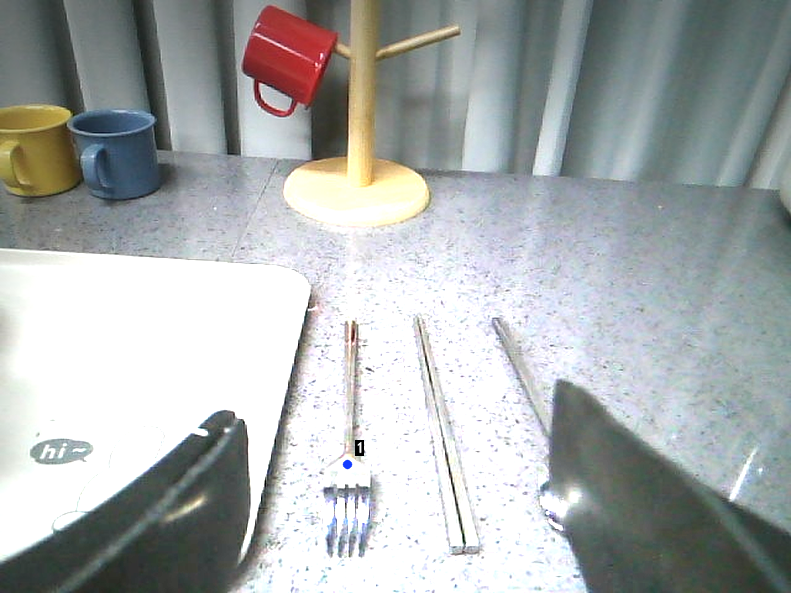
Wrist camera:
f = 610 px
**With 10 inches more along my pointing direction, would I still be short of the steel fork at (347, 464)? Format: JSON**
{"answer": false}

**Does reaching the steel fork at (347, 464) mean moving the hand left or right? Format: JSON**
{"answer": "left"}

